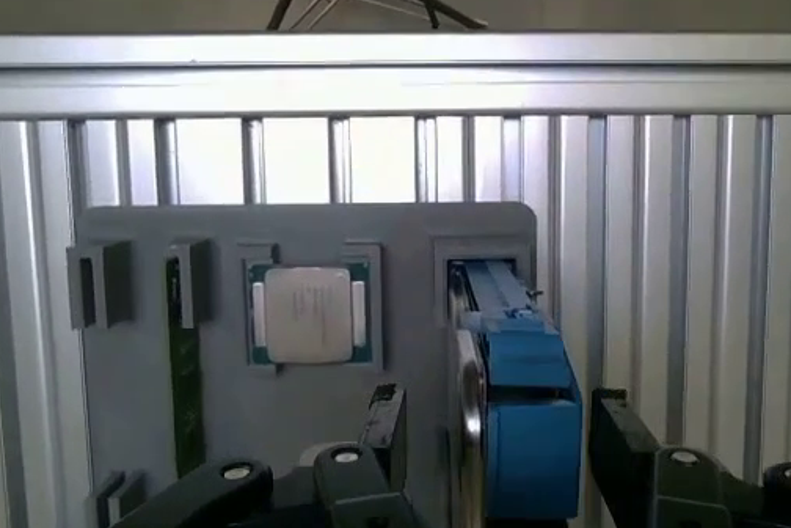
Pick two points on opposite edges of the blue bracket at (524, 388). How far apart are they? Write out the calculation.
Physical size ≈ 2.0 cm
Endpoints: (488, 393), (575, 382)
Size in pixels = √((575 - 488)² + (393 - 382)²) = 88 px
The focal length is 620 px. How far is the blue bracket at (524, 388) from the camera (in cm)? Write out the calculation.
Depth = focal length · physical size / size in pixels = 620 · 2.0 / 88 = 14.1 cm
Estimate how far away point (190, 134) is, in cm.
28.0
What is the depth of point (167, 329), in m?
0.25
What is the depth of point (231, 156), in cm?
28.1
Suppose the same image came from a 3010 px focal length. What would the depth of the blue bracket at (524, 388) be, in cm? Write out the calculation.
Depth = focal length · physical size / size in pixels = 3010 · 2.0 / 88 = 68.4 cm
